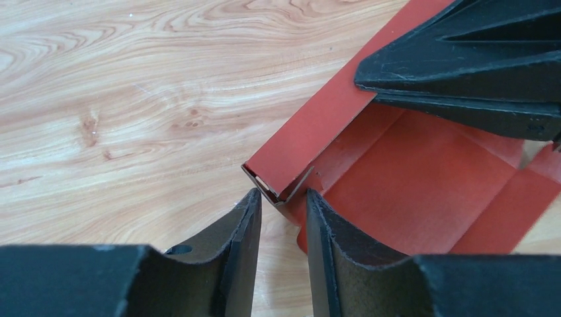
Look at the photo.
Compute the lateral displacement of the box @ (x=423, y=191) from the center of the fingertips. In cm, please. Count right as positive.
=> +9.1
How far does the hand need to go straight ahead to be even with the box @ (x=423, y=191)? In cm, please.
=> 2.1
